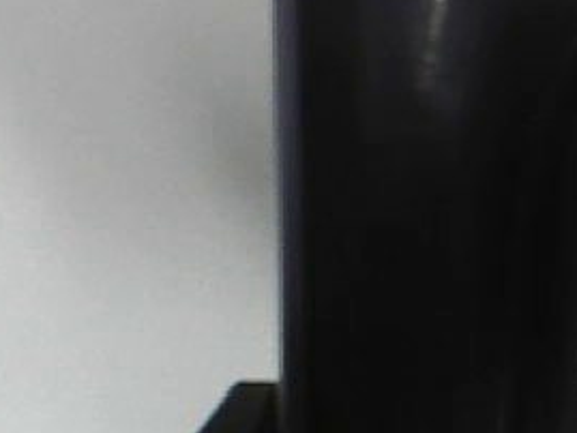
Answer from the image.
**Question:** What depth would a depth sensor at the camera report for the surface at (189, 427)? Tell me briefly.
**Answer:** The surface at (189, 427) sits about 188 mm away.

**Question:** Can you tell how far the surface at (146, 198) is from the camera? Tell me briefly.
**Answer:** That's 174 mm.

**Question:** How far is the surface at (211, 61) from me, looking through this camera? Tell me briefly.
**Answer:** The camera is 163 mm from the surface at (211, 61).

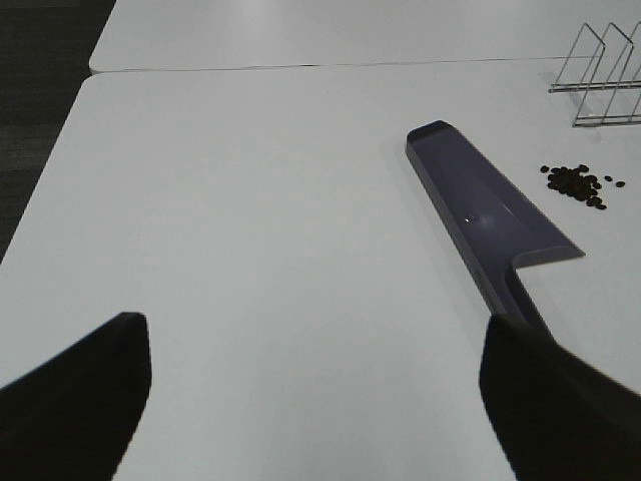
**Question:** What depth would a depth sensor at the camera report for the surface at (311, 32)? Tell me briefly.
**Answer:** The surface at (311, 32) sits about 724 mm away.

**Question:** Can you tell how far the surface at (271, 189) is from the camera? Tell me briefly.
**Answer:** That's 508 mm.

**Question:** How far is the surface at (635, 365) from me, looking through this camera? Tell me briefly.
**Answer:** The camera is 383 mm from the surface at (635, 365).

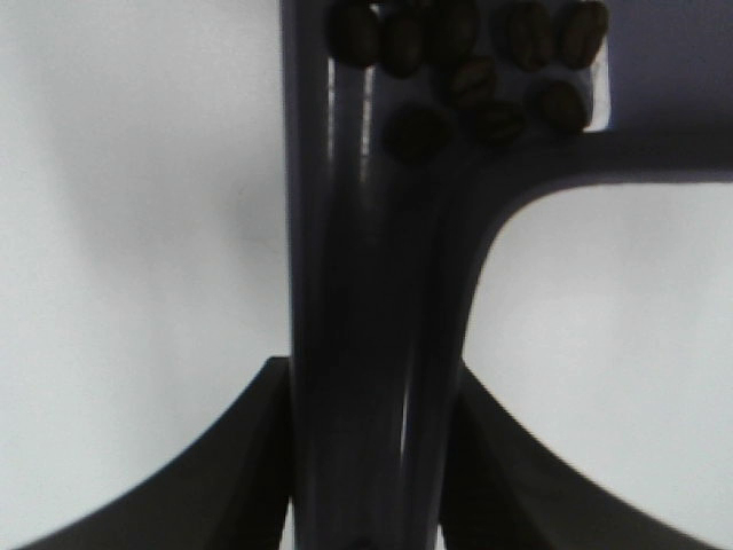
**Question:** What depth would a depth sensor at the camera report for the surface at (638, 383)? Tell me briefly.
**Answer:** The surface at (638, 383) sits about 199 mm away.

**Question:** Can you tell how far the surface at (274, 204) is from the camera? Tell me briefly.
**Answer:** That's 159 mm.

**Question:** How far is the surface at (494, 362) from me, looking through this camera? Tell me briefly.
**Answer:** The camera is 189 mm from the surface at (494, 362).

